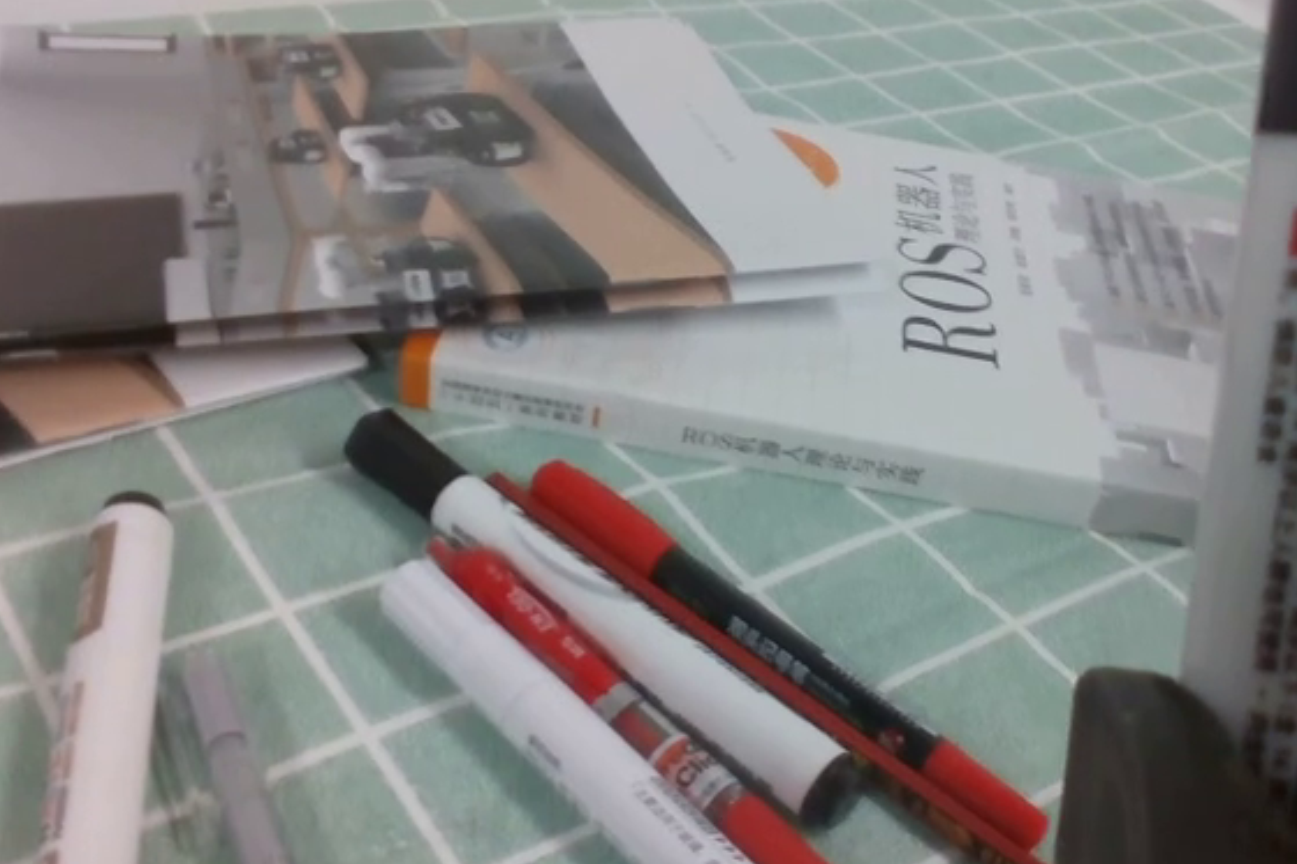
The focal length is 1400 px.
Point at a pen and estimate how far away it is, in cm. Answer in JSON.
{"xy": [575, 496], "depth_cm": 33.1}
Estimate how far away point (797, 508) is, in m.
0.353
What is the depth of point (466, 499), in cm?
31.6
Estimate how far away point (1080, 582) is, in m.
0.349
